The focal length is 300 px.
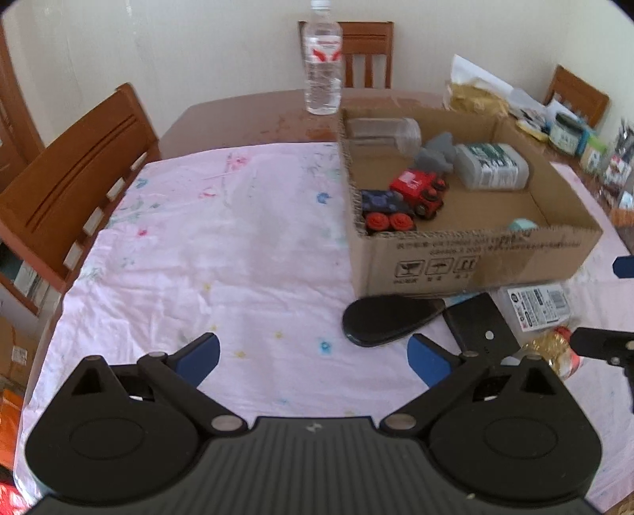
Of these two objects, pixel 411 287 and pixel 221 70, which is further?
pixel 221 70

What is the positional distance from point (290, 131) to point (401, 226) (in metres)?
0.310

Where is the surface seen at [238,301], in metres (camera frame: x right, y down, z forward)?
(-0.064, 0.031, 0.248)

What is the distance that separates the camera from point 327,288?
253mm

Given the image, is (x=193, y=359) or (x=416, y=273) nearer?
(x=193, y=359)

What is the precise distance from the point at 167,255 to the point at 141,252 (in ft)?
0.135

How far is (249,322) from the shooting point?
0.774 feet

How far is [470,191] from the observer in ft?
1.006

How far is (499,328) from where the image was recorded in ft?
0.687

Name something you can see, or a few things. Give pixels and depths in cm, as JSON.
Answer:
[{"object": "cardboard box", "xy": [476, 262], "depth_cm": 20.5}]

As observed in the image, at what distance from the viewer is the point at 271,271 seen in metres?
0.267

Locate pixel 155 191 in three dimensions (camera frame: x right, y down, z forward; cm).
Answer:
(-22.5, -10.7, 36.8)

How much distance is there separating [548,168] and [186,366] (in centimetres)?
39.5

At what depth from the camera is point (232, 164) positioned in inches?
15.30

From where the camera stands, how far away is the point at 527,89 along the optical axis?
3.397 feet

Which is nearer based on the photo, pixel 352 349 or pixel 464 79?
pixel 352 349

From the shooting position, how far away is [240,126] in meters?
0.487

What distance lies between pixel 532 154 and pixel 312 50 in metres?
0.376
